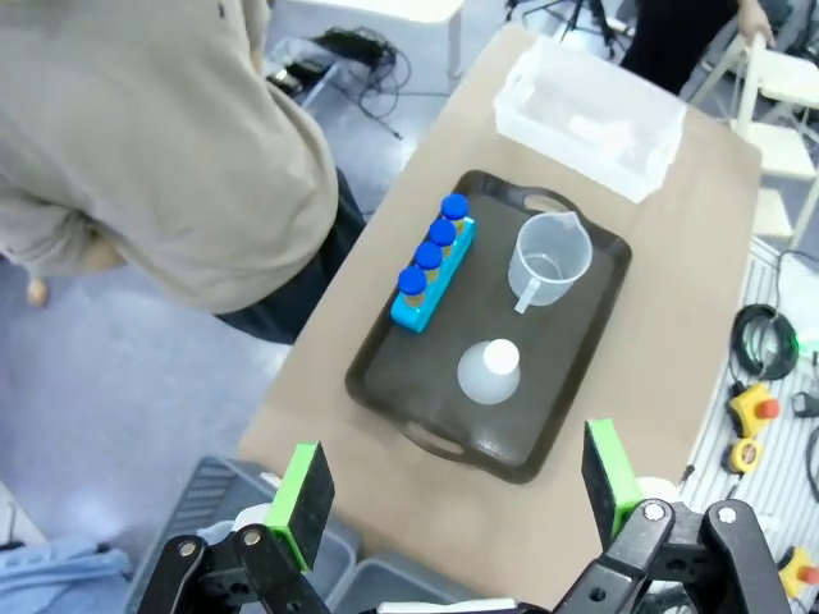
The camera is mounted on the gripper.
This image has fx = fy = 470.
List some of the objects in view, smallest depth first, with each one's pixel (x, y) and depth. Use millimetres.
- white plastic bottle: [488, 372]; 499 mm
- gray plastic crate: [388, 576]; 560 mm
- gray plastic crate: [218, 489]; 567 mm
- blue tube rack: [415, 319]; 600 mm
- dark brown tray: [399, 374]; 636 mm
- clear plastic bin: [576, 109]; 743 mm
- black cable coil: [751, 322]; 744 mm

